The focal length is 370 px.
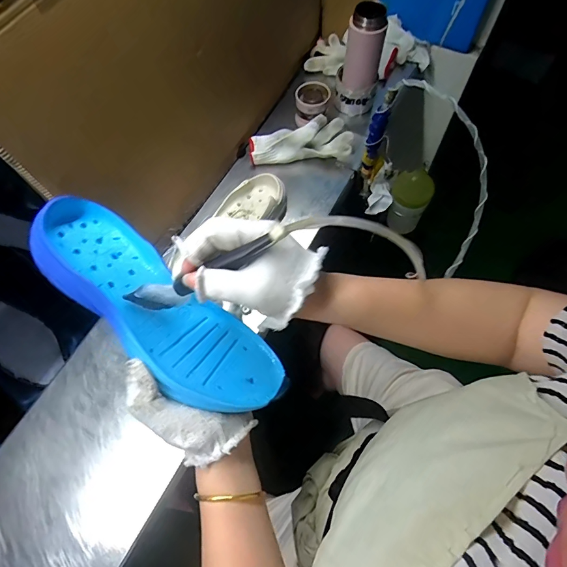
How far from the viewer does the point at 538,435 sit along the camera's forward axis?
212 millimetres

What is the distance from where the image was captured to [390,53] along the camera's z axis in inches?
31.36

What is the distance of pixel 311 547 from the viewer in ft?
1.259

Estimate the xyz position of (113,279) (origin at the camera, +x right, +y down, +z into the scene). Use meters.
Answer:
(-0.159, -0.003, 0.350)

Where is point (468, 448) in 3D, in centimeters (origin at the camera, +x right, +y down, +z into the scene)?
(11.4, 10.2, 23.1)

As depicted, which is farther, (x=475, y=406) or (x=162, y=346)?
(x=162, y=346)

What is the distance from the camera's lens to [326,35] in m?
0.833

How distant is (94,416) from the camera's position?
1.723 ft

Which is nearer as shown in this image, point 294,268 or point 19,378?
point 294,268

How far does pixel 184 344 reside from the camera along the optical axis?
35.4cm

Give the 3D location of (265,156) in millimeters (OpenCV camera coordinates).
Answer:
(-33, -233, 689)

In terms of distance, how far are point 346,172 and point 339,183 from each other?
0.093 feet

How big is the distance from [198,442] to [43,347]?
0.427 meters

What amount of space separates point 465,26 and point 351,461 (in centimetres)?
85.9

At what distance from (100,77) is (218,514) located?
0.515 m

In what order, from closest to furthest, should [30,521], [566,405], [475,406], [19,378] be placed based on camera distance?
1. [566,405]
2. [475,406]
3. [30,521]
4. [19,378]

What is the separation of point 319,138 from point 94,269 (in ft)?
1.797

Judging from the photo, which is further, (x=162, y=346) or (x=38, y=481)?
(x=38, y=481)

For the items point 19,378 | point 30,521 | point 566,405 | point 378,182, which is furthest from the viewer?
point 378,182

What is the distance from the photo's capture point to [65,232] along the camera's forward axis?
13.84 inches

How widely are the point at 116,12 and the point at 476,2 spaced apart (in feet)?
2.208

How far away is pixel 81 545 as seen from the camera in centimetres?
47.4

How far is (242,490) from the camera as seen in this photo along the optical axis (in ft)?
1.058
